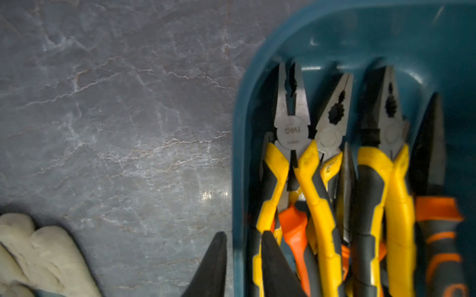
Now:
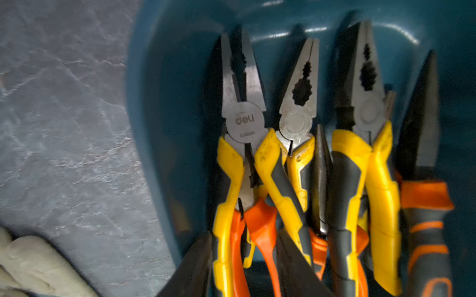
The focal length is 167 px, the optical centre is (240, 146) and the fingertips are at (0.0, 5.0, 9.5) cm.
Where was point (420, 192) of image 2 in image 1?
[433, 205]
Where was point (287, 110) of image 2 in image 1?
[322, 127]
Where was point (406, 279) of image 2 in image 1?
[423, 289]
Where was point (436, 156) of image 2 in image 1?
[444, 176]
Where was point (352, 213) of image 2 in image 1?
[377, 220]
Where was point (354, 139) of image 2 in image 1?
[379, 155]
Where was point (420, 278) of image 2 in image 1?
[439, 284]
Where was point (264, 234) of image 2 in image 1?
[297, 234]
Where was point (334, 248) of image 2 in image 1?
[358, 253]
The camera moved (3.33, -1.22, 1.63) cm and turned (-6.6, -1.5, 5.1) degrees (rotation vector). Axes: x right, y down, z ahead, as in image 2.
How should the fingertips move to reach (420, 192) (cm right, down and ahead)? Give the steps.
In image 1: (433, 205)
Lens distortion: small
Without the rotation = (433, 205) rotated by (6.6, 1.5, -5.1) degrees = (442, 168)
Disparity in y = 168 - 192 = -24 px
Pixels from centre = 168 - 146 = 22 px
Depth = (focal length * move down - pixels from centre * move ahead) / disparity = (167 * (-1.22) - 22 * 1.63) / (-24) = (-203.74 - 35.86) / (-24) = -239.6 / (-24) = 10.0 cm
Right of the camera ≈ 10.8 cm
Down from the camera ≈ 2.6 cm
Offset = (right, down, depth) - fingertips = (10.8, 2.6, 10.0) - (0.0, 5.0, 9.5) = (10.8, -2.4, 0.5) cm
Between the fingers? no
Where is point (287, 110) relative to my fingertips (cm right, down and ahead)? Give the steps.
In image 1: (322, 127)
Lens distortion: small
Without the rotation = (322, 127) rotated by (6.6, 1.5, -5.1) degrees = (326, 99)
Disparity in x = 326 - 287 = 39 px
Pixels from centre = 326 - 240 = 86 px
Depth = (focal length * move right - pixels from centre * move ahead) / disparity = (167 * 3.33 - 86 * 1.63) / 39 = (556.11 - 140.18) / 39 = 415.93 / 39 = 10.7 cm
Right of the camera = (x - centre x) * depth / focal length = (287 - 240) * 10.7 / 167 = 3.0 cm
Down from the camera = (y - centre y) * depth / focal length = (110 - 146) * 10.7 / 167 = -2.3 cm
Offset = (right, down, depth) - fingertips = (3.0, -2.3, 10.7) - (0.0, 5.0, 9.5) = (3.0, -7.3, 1.2) cm
Between the fingers? no
